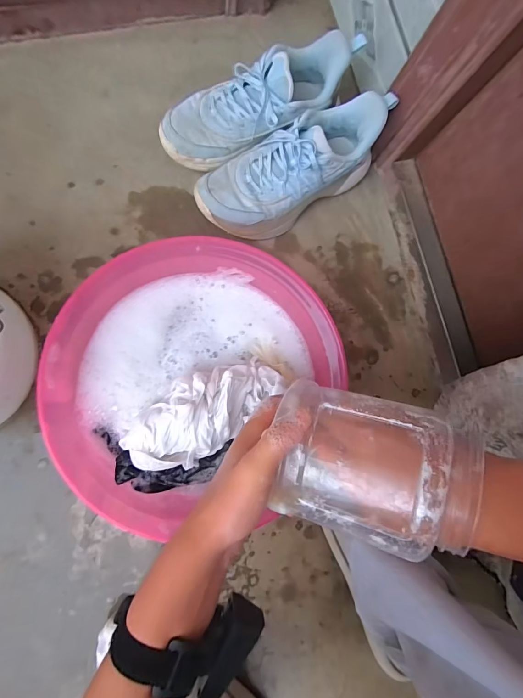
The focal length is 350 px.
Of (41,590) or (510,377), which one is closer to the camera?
(510,377)

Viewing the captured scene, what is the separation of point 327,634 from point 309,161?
673mm

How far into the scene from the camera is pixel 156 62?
544 mm

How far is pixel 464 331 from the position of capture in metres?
0.543

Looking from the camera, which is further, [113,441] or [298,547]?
[298,547]

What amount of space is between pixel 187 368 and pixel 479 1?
1.616 feet

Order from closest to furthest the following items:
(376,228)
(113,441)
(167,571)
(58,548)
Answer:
(167,571)
(113,441)
(58,548)
(376,228)

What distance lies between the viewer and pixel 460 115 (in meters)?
0.452

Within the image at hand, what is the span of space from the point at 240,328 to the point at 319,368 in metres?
0.120

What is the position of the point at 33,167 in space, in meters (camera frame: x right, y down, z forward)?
(-0.321, -0.255, 0.497)

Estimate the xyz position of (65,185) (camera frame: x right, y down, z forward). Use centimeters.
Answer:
(-27.7, -23.1, 49.9)

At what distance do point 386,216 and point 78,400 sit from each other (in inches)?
20.89

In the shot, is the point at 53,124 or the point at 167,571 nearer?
the point at 167,571

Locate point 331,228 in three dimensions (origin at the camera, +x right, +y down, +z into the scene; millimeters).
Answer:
(112, -192, 565)

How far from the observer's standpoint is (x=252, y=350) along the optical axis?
478 mm

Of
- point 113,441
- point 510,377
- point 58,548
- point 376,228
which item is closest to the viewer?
point 510,377

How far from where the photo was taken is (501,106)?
396 mm

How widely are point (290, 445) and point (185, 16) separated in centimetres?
66.5

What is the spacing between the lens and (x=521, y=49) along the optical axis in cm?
36.1

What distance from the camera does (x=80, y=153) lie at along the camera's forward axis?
50.5 centimetres

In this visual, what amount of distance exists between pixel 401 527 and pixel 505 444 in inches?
8.74

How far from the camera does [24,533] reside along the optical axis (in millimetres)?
475

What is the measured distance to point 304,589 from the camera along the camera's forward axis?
1.701 ft
